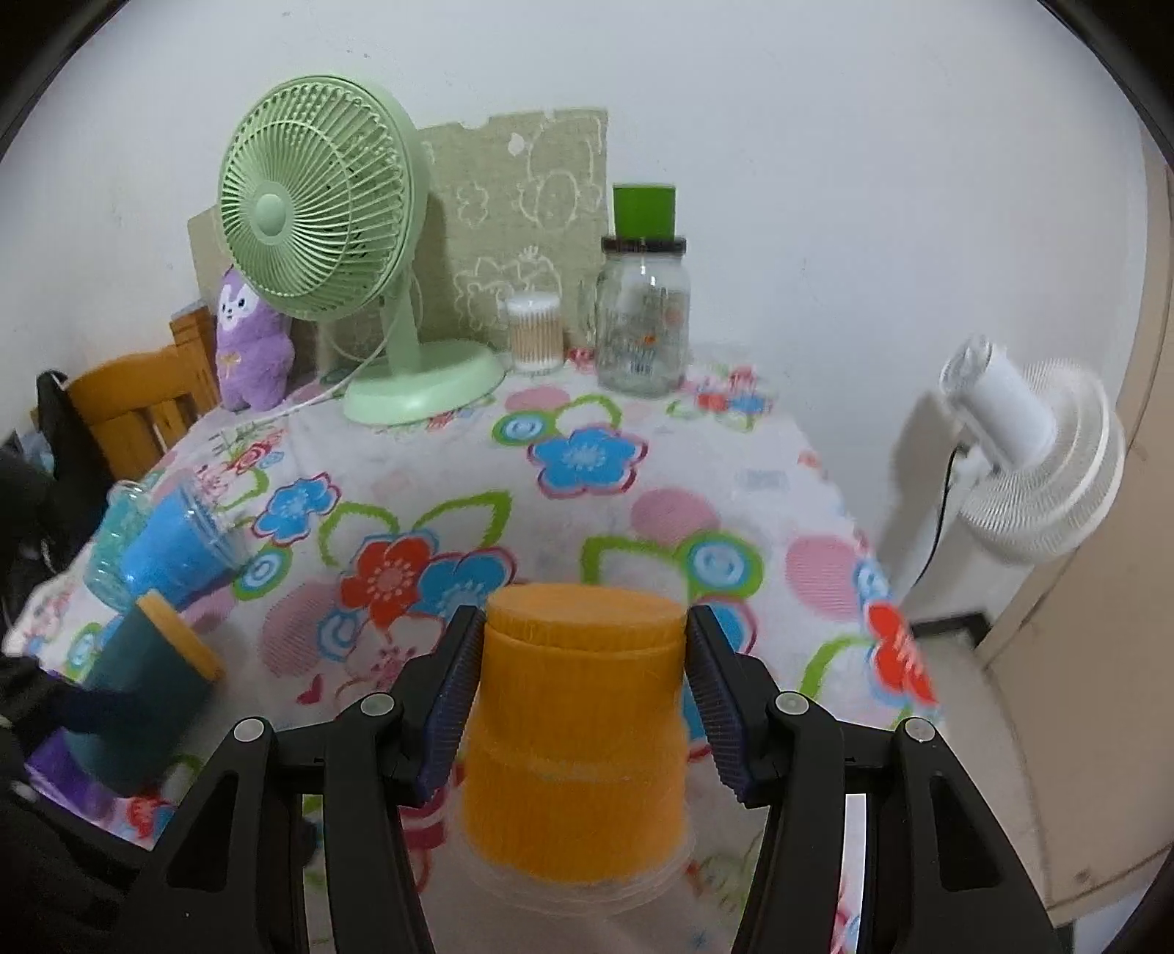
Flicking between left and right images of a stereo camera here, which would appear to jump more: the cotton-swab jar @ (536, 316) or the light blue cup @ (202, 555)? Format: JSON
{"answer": "the light blue cup"}
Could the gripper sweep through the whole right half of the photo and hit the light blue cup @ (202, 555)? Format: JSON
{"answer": "no"}
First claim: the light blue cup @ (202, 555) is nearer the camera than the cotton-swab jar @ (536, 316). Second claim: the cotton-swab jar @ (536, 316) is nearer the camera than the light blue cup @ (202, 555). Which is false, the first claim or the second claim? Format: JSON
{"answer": "the second claim"}
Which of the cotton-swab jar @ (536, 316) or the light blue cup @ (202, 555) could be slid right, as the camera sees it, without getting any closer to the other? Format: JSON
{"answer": "the cotton-swab jar"}
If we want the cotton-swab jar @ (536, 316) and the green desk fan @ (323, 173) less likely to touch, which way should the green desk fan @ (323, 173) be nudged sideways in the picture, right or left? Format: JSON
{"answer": "left"}
